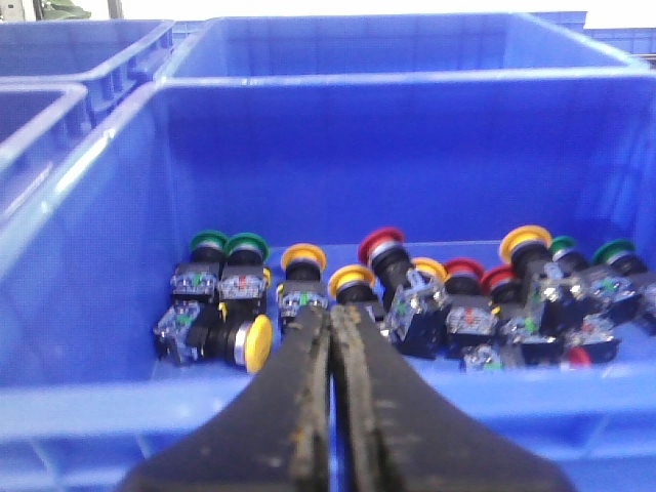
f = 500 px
the spot at pixel x=294, y=267 z-depth (centimetres): 41
the spot at pixel x=507, y=427 depth (from camera) (centimetres): 16
far object the spot at pixel x=125, y=461 vs the spot at pixel x=288, y=170: spot at pixel x=288, y=170
the spot at pixel x=279, y=183 depth value (centimetres): 44
the spot at pixel x=214, y=314 camera depth (centimetres): 36
the spot at pixel x=272, y=299 range from camera (centimetres): 41
